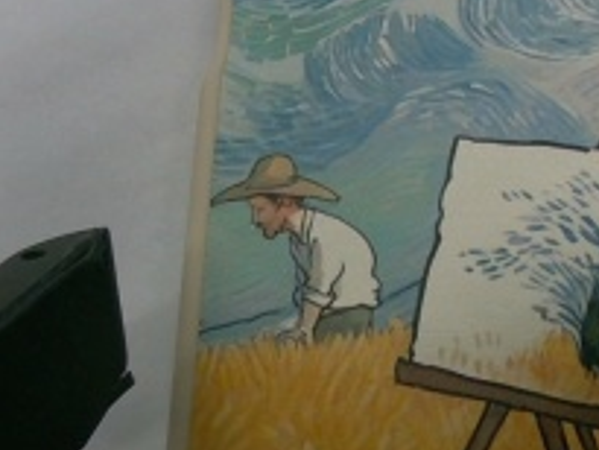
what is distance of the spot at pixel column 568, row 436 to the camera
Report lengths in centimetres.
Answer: approximately 9.5 cm
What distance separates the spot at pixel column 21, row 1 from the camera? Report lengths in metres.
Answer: approximately 0.132 m
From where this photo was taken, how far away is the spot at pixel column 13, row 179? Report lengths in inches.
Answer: approximately 4.9 in
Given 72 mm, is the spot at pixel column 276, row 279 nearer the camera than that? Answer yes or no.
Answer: no
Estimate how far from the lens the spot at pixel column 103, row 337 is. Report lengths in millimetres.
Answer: approximately 84 mm
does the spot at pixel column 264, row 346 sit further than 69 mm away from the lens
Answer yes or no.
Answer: yes
